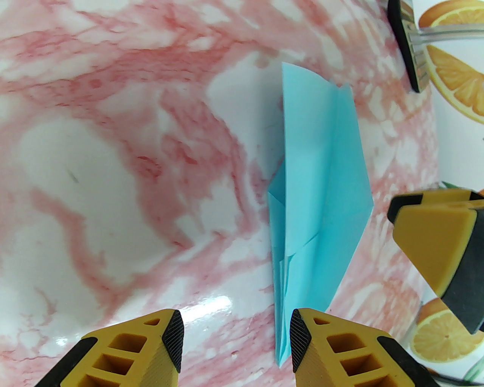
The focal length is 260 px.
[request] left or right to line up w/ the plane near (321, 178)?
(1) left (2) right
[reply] (2)
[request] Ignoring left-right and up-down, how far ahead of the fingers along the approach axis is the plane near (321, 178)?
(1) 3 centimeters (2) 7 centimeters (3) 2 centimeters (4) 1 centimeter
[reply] (2)
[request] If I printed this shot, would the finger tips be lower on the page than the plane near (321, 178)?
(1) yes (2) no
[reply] (1)
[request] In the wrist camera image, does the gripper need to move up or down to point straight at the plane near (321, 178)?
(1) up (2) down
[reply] (1)
